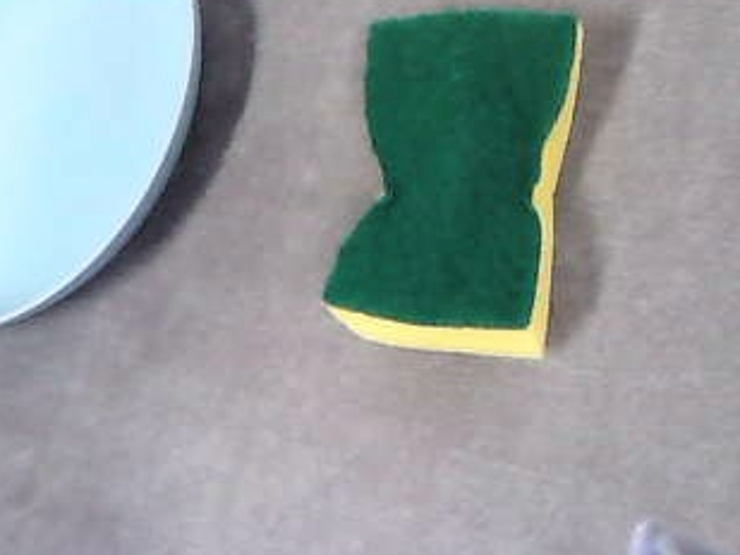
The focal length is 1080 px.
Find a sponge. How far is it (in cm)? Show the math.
Location: (444, 266)
Edge pixels: (431, 347), (473, 10)
Size in pixels = √((473 − 431)² + (347 − 10)²) = 340 px
True size ≈ 10.2 cm
Distance from the camera = focal length × true size / size in pixels = 1080 × 10.2 / 340 = 32.4 cm
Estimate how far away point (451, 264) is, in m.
0.314
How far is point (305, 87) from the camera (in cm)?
39.4
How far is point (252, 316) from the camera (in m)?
0.384
